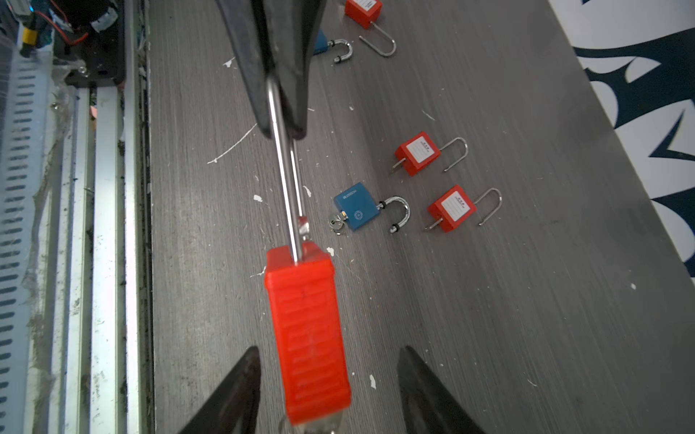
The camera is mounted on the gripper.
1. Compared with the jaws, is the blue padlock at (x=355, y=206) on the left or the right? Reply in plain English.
I'm going with right.
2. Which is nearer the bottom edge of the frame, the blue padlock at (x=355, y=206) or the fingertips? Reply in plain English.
The fingertips are closer to the bottom edge than the blue padlock at (x=355, y=206).
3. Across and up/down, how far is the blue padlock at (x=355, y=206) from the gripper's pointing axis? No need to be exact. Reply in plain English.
Move 3cm to the right and 3cm down.
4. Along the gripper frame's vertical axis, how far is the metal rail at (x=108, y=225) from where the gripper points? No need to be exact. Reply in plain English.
It's 4cm down.
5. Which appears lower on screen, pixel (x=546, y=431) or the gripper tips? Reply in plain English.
Pixel (x=546, y=431) is lower in the image.
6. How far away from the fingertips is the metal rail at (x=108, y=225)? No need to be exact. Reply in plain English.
About 29cm straight-line.
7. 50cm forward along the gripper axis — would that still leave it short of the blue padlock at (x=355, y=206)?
No
